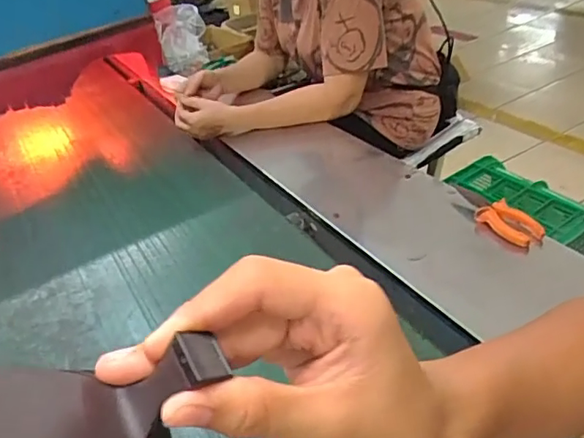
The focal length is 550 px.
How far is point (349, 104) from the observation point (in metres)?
1.116

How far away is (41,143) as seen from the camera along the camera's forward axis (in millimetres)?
1372

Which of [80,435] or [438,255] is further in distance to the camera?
[438,255]

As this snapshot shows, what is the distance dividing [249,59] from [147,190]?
44.6 centimetres

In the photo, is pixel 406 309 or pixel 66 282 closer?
pixel 406 309

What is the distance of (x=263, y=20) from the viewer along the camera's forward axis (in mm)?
1328

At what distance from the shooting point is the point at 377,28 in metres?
1.067

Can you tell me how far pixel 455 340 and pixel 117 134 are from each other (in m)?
0.945

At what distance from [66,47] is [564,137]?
216.5 centimetres

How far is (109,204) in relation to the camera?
40.39 inches

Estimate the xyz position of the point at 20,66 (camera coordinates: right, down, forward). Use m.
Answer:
(-0.617, -0.347, 1.242)

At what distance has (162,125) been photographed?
128.9 centimetres

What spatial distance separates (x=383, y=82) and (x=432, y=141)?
0.210m

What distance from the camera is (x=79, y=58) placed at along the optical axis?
1.282 meters

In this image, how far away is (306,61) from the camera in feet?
4.031

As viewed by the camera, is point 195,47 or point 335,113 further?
point 195,47

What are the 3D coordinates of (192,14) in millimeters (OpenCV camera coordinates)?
(-292, -599, 1598)

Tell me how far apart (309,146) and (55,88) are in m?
0.631

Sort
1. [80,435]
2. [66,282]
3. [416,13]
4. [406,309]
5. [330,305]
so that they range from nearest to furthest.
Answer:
[80,435], [330,305], [406,309], [66,282], [416,13]

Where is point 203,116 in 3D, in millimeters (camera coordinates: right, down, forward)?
(-176, -205, 1087)

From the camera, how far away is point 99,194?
105.1cm

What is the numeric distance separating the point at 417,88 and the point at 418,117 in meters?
0.066

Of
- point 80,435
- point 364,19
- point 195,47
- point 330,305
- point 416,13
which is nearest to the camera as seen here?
point 80,435
